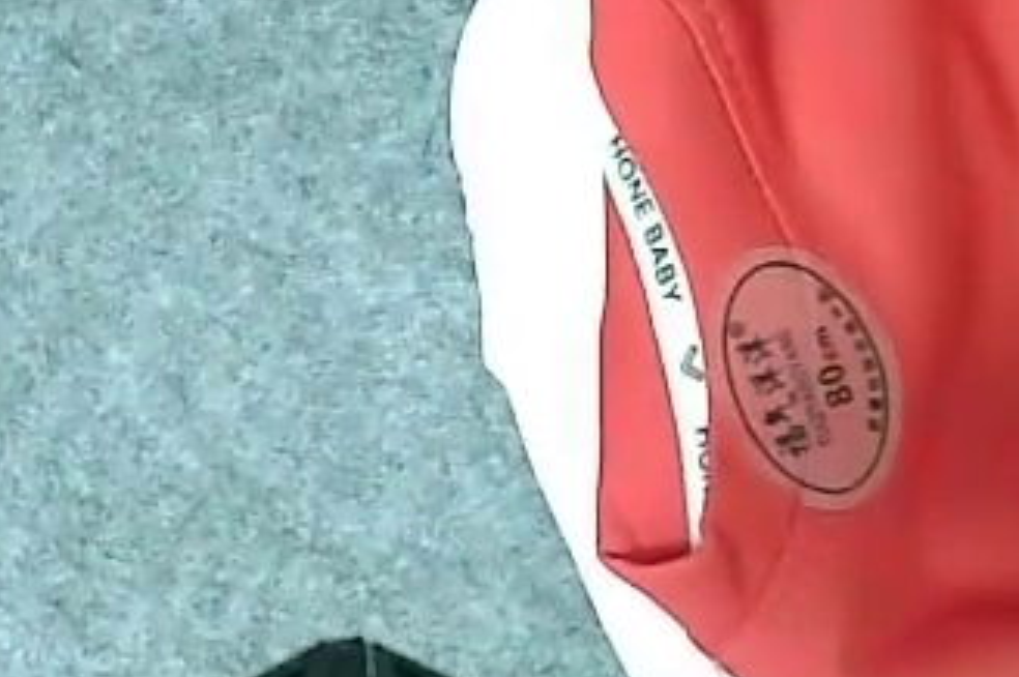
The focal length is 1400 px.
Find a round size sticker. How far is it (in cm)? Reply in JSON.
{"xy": [812, 374], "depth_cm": 19.4}
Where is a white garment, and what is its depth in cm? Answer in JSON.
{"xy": [529, 119], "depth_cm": 23.3}
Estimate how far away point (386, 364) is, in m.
0.267
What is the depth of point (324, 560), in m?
0.272
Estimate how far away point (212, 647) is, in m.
0.279
